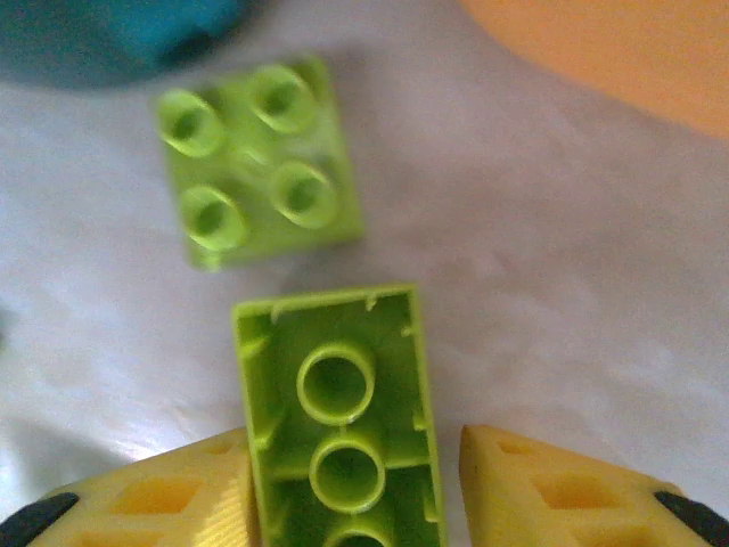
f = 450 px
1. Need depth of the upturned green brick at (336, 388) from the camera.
8.4 centimeters
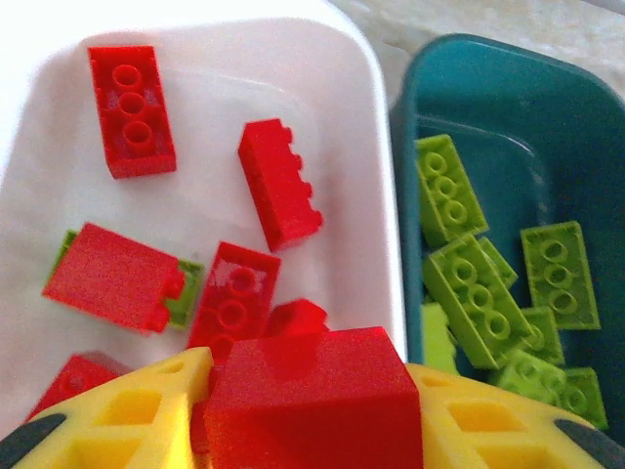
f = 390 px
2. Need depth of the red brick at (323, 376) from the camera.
6.7 centimeters
